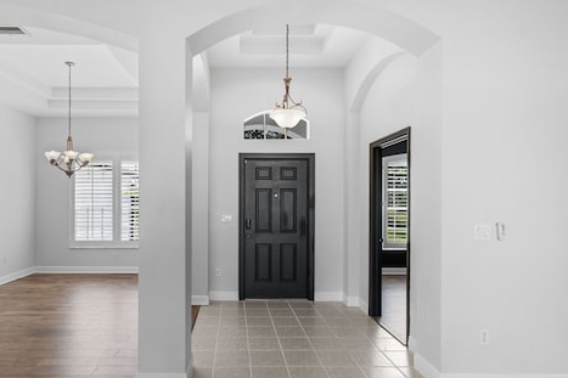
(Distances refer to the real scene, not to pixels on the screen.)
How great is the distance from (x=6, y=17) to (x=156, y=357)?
2.91 metres

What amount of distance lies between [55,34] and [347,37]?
325 centimetres

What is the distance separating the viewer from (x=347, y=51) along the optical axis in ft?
19.2

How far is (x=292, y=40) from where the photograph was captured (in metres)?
5.82

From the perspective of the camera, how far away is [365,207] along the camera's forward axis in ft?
19.2

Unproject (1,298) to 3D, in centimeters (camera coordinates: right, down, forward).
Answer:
(-419, 162, 631)

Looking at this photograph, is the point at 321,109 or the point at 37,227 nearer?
the point at 321,109

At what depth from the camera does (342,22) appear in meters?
3.82

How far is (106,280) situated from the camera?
807 cm

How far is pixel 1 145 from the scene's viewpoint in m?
7.47

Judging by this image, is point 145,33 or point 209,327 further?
point 209,327

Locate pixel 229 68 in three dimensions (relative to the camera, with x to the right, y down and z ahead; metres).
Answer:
(-0.78, -1.69, 6.39)

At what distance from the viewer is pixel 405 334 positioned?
479 centimetres

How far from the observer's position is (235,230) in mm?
6398

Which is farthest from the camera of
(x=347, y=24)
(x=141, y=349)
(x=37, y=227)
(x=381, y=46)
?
(x=37, y=227)

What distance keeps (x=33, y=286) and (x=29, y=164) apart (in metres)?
2.54

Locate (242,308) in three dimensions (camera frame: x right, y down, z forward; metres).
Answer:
(-0.56, 1.61, 5.90)

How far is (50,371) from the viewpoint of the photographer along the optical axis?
139 inches

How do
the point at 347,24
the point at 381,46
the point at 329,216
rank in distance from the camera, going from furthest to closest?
the point at 329,216 > the point at 381,46 > the point at 347,24

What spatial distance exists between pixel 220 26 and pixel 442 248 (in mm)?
2419

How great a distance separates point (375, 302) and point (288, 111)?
8.45ft

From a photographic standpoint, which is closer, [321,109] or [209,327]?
[209,327]

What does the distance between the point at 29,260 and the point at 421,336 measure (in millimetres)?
7787
